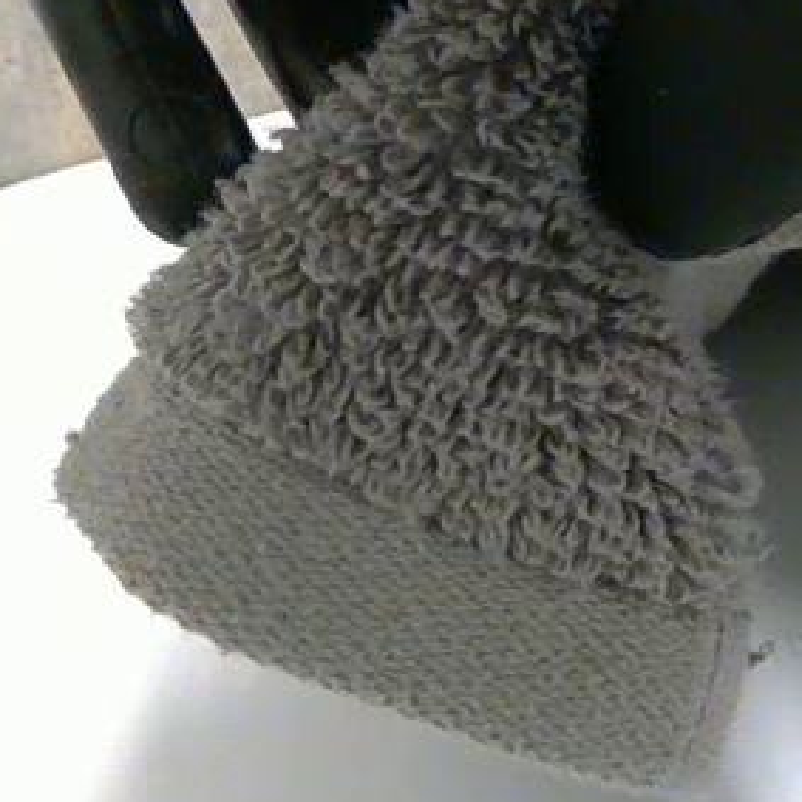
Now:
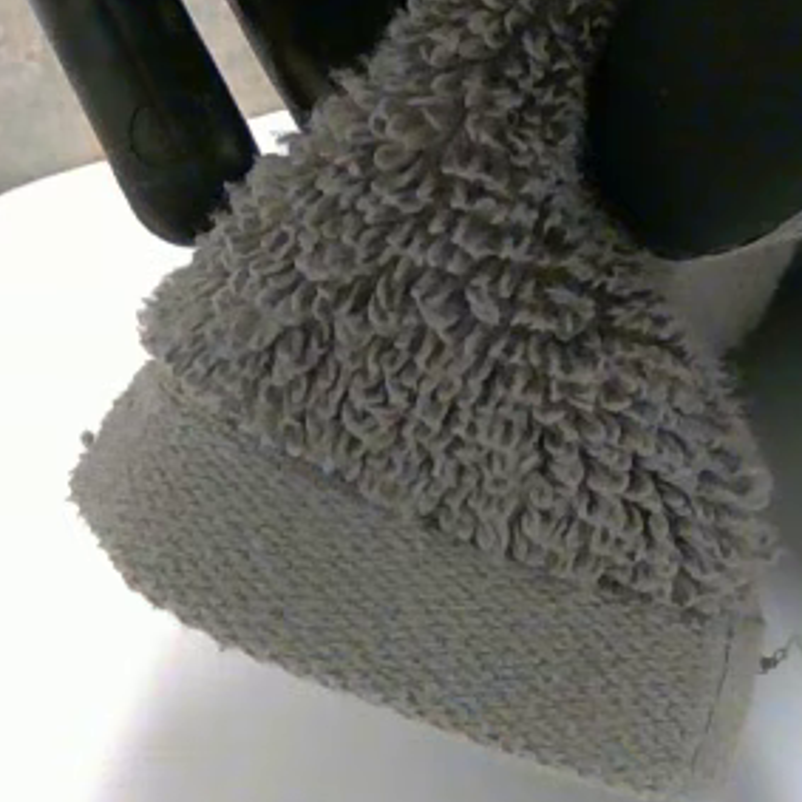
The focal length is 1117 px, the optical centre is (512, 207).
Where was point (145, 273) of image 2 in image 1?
[140, 256]
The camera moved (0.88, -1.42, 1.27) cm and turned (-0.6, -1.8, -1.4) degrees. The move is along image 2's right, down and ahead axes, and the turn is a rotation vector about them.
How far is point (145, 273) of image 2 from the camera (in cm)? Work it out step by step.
Same point in image 1: (140, 256)
Lens distortion: small
With the camera's turn undone = (140, 256) rotated by (0.6, 1.8, 1.4) degrees = (178, 235)
Shift in y = 235 - 273 = -38 px
Pixels from centre = 235 - 207 = 28 px
Depth = (focal length * move down - pixels from centre * move ahead) / shift = (1117 * (-1.42) - 28 * 1.27) / (-38) = (-1586.14 - 35.56) / (-38) = -1621.7 / (-38) = 42.7 cm
